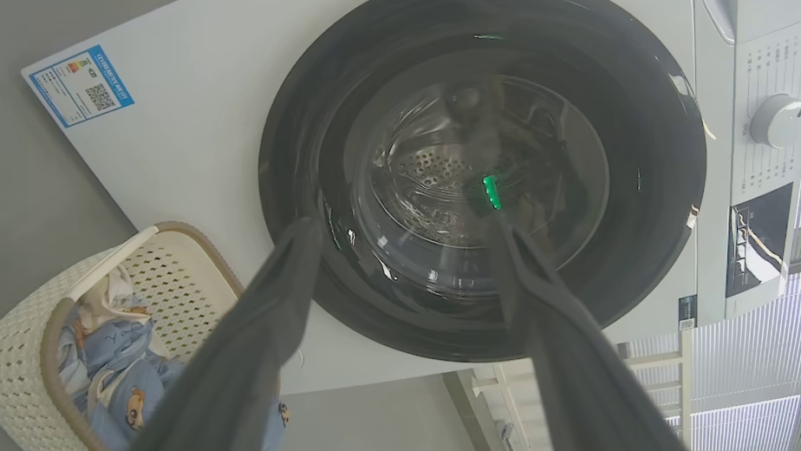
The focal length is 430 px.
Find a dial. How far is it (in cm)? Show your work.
Location: (777, 120)
Endpoints: (771, 146), (788, 95)
Span in pixels = sqrt((788 - 771)^2 + (146 - 95)^2) = 54 px
True span: about 5.4 cm
Distance from the camera = focal length * true span / span in pixels = 430 * 5.4 / 54 = 43.0 cm
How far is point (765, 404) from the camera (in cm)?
218.9
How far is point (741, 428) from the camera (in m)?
2.299
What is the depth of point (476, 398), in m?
2.018
